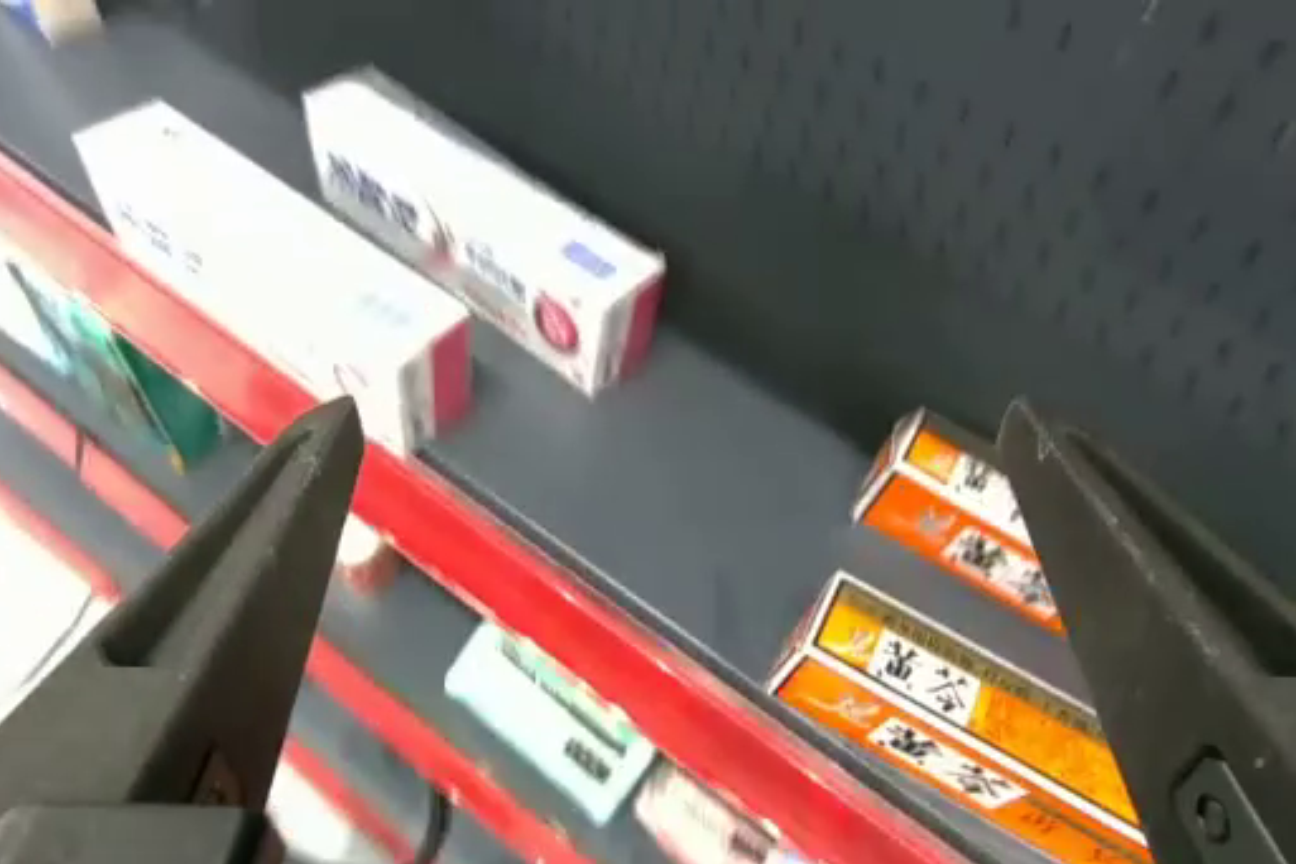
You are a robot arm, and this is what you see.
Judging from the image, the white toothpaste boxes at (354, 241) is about 20.4 cm long.
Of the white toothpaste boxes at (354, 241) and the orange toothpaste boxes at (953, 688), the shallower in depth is the orange toothpaste boxes.
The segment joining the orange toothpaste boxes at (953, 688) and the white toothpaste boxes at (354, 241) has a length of 28.2 cm.
